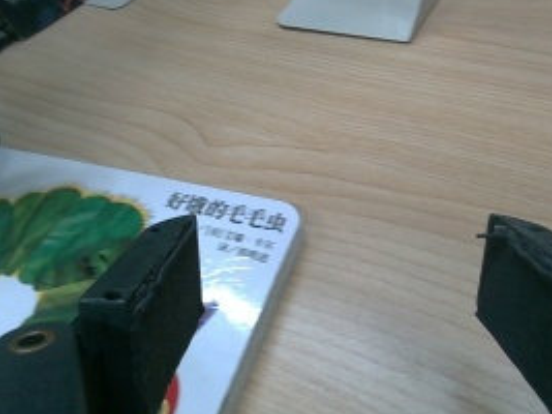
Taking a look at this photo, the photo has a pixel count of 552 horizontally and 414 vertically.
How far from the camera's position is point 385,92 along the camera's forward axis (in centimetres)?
20.7

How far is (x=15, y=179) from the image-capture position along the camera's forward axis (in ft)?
0.703

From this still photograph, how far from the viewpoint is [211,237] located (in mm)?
167

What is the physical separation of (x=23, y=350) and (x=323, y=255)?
0.371 feet

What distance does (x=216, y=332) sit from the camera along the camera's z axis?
0.476ft

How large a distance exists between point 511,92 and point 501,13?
59 mm

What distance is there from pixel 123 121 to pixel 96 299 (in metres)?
0.198

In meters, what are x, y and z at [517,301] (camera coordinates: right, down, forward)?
(0.045, 0.017, 0.080)

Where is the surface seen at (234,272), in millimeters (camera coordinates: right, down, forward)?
(-14, 23, 156)

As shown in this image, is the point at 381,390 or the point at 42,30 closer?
the point at 381,390

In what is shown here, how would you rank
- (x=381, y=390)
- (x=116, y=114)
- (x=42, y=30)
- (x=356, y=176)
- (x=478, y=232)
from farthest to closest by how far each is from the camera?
(x=42, y=30) > (x=116, y=114) > (x=356, y=176) > (x=478, y=232) > (x=381, y=390)

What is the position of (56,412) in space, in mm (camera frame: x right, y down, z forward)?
(-25, 24, 52)

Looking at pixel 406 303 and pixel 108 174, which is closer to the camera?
pixel 406 303

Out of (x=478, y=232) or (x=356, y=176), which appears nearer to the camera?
(x=478, y=232)

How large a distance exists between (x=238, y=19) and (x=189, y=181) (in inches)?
5.08

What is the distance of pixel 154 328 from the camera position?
72 mm

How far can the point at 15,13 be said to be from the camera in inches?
13.07

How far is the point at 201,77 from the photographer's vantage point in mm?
253

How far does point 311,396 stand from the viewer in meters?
0.136

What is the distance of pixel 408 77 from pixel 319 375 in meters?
0.142

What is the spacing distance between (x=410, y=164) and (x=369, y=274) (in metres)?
0.051

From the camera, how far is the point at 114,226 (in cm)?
18.1

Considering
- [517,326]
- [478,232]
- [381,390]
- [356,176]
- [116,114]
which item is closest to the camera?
[517,326]
